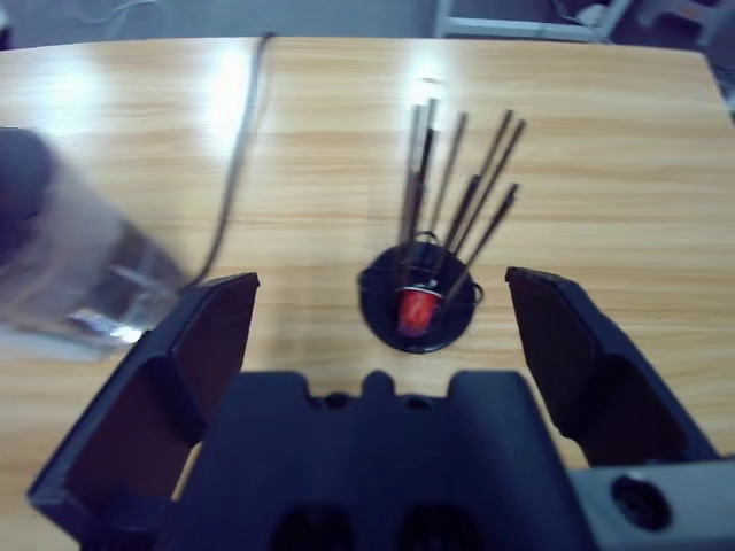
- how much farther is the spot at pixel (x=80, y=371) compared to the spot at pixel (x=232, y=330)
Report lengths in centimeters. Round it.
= 20
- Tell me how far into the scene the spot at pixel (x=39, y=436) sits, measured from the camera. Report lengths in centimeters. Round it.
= 28
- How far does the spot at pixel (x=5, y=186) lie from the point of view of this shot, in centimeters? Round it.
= 17
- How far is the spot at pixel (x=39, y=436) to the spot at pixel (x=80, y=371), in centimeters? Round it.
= 6
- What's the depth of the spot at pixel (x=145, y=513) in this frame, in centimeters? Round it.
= 5
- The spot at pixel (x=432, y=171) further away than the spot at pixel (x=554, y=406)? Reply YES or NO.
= YES
